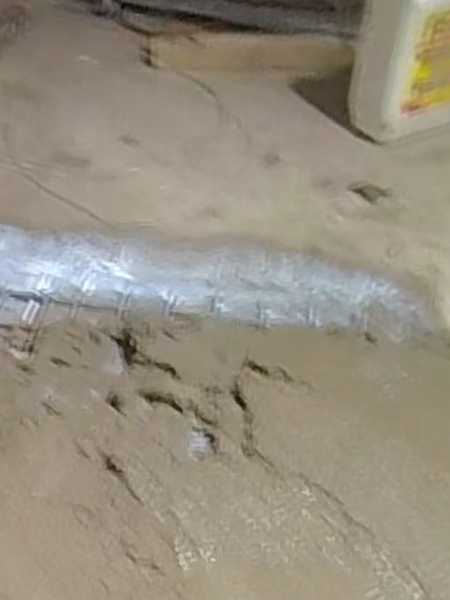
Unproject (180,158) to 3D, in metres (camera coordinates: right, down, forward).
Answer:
(-0.066, -0.205, 1.101)

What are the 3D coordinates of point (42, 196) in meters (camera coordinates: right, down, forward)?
(-0.253, -0.142, 1.016)

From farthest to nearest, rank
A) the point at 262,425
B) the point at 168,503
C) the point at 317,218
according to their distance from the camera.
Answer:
1. the point at 317,218
2. the point at 262,425
3. the point at 168,503

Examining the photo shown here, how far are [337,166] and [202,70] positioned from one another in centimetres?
38.2

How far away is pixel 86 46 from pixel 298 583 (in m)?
1.15

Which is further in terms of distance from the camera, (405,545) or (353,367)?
(353,367)

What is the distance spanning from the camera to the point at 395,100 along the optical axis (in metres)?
1.09

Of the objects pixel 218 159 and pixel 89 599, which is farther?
pixel 218 159

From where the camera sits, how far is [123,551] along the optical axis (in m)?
0.61

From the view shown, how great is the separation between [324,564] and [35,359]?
1.213 ft

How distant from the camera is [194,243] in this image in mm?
959

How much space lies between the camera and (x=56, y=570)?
0.59 meters

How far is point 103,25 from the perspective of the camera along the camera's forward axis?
150.7 centimetres

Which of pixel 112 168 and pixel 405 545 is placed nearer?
pixel 405 545

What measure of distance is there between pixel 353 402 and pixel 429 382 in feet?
0.27

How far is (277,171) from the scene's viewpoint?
107.9cm

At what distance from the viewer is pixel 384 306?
884 mm

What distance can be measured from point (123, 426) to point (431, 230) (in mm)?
504

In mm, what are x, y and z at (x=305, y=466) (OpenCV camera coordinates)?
(74, 155, 683)

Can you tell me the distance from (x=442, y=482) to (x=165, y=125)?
28.08 inches

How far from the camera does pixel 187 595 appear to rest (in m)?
0.58

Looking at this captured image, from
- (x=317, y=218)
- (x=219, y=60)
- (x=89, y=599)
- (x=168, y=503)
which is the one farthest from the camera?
(x=219, y=60)

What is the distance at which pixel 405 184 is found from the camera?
1.06m
